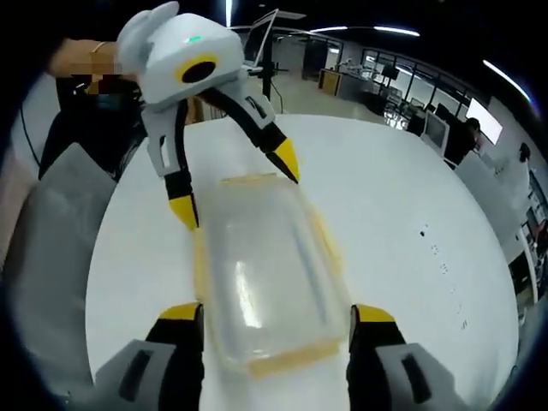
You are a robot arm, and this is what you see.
(1) How far do you reckon the container at (265, 274) is from pixel (190, 180) (millimetres)? Leave out the unit.
Solution: 118
(2) How far do you reckon the yellow latch at (287, 360) is from pixel (134, 151) (millimetres)? Leave out the unit.
Solution: 954
(3) How far do you reckon pixel (372, 98) is from pixel (403, 283) (millimetres)? Leave out the unit.
Solution: 4937
